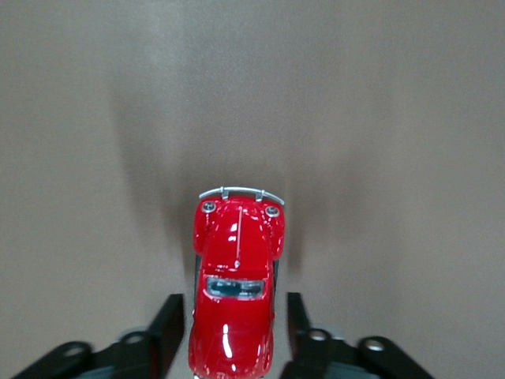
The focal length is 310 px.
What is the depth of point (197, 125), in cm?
16.0
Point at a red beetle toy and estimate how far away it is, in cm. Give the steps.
Pixel: (233, 301)
Opposite edges: (196, 282), (274, 285)
Size in the image = √((274 - 196)² + (285 - 282)²) = 78 px
True size ≈ 3.8 cm
Depth = focal length × true size / size in the image = 310 × 3.8 / 78 = 15.1 cm
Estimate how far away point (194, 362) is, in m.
0.15
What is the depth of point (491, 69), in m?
0.16
